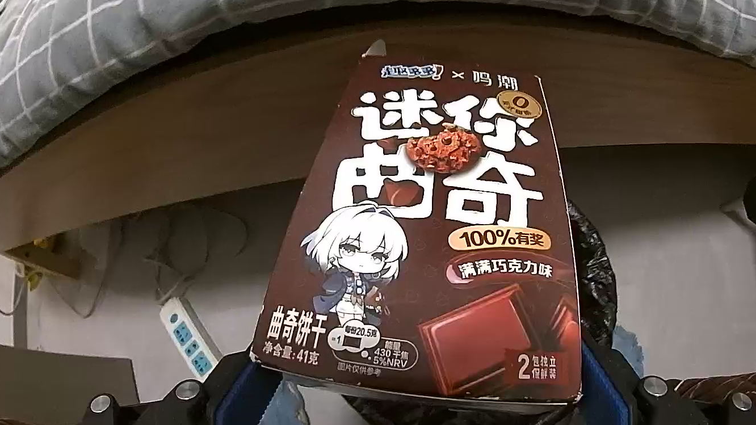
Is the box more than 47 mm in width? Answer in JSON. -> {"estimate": true}
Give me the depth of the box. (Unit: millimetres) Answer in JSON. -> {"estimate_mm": 96}
